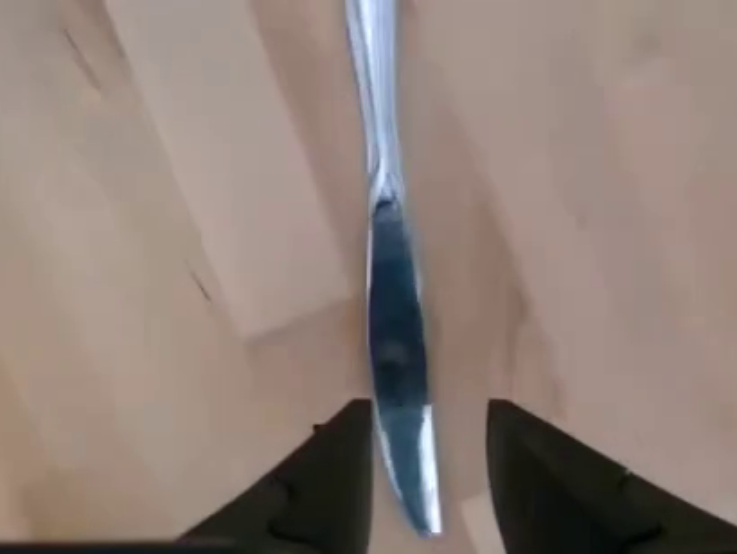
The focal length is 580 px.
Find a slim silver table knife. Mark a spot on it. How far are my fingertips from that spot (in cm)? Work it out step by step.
Where the fingertips would meet: pixel (433, 432), depth ≈ 11.0 cm
Slim silver table knife: pixel (396, 340), depth ≈ 16.7 cm
Forward = object depth − fingertip depth = 16.7 − 11.0 = 5.7 cm
Right of the fingertips ≈ -0.5 cm
Down from the fingertips ≈ -1.6 cm
Straight-line distance = √(forward² + right² + down²) = √(5.7² + (-0.5)² + (-1.6)²) = 5.9 cm
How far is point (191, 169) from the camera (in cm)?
16.2
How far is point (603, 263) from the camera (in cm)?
17.1
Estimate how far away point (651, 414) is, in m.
0.178
